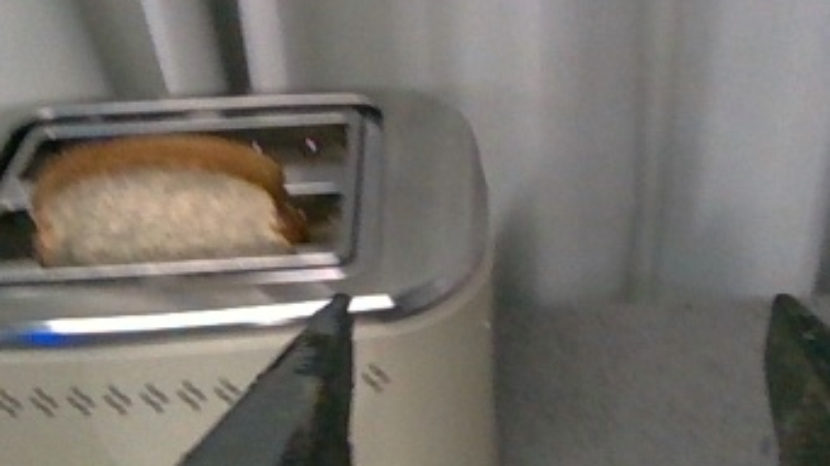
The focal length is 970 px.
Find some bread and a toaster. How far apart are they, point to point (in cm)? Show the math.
Bread: pixel (129, 200), depth ≈ 34.8 cm
Toaster: pixel (42, 394), depth ≈ 34.7 cm
Gap in the image plane ≈ 7.7 cm
Depth gap = 34.8 - 34.7 = 0.1 cm
Straight-line distance = √(gap in the image plane² + depth gap²) = √(7.7² + 0.1²) = 7.7 cm
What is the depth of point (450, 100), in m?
0.560
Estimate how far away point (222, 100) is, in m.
0.452
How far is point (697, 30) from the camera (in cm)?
53.6
